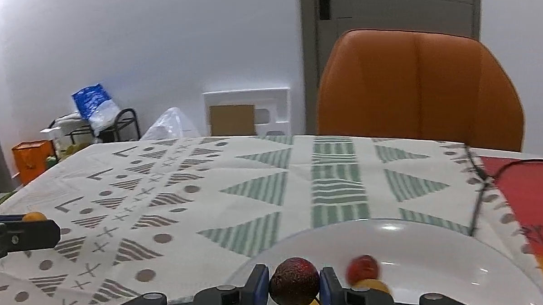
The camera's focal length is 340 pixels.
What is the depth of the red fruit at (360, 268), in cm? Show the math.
Physical span ≈ 2.3 cm
Opposite edges: (346, 273), (378, 264)
Span in the image = sqrt((378 - 346)^2 + (273 - 264)^2) = 33 px
Distance = focal length * physical span / span in the image = 340 * 2.3 / 33 = 23.7 cm
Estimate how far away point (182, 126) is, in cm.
160.7
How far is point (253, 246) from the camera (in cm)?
28.4
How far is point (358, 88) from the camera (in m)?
0.656
